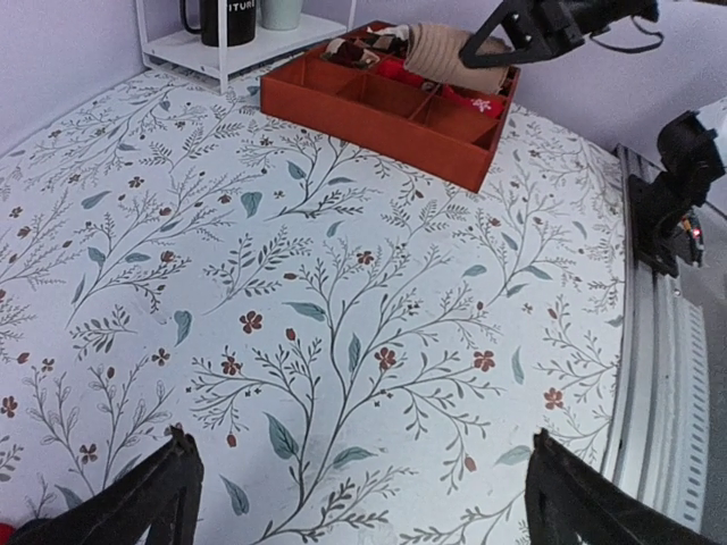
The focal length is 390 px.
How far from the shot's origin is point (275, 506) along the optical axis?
187mm

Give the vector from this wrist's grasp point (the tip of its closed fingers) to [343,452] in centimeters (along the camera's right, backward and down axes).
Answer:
(-1.0, -12.0, 5.9)

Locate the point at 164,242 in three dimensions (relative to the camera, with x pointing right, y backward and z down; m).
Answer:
(-0.161, -0.291, -0.020)

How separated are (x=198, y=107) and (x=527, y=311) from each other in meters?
0.43

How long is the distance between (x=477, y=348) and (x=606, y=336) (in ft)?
0.44

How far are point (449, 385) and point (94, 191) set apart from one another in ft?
1.19

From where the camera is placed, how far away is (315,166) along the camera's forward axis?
1.229 feet

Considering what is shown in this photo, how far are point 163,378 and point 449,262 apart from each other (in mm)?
238

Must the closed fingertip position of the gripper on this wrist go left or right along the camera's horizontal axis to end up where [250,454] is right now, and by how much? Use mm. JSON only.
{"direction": "left", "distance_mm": 65}

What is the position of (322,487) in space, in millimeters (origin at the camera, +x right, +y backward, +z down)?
(-22, -199, 127)

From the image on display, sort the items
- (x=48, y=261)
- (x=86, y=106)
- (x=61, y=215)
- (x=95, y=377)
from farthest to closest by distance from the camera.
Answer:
(x=86, y=106)
(x=61, y=215)
(x=48, y=261)
(x=95, y=377)

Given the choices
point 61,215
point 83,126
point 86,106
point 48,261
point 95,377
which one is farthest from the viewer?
point 86,106

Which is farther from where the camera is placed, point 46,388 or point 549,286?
point 549,286

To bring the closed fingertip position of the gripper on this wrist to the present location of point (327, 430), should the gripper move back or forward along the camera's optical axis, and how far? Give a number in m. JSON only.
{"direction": "forward", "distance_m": 0.128}

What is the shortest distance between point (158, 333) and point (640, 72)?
29.31 inches

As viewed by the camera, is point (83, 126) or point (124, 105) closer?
point (83, 126)

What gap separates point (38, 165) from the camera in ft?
1.08

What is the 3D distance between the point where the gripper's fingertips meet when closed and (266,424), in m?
0.14

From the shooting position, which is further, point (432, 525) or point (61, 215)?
point (61, 215)

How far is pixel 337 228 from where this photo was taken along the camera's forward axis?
326 millimetres

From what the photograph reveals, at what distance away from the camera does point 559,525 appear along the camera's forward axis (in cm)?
7.3

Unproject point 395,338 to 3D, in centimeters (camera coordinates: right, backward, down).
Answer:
(2.5, -26.8, 5.0)

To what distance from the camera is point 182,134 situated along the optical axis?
0.39m

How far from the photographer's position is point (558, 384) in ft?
0.85

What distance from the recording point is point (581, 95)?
1.801ft

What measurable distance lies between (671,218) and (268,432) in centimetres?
49.2

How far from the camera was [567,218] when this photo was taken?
388mm
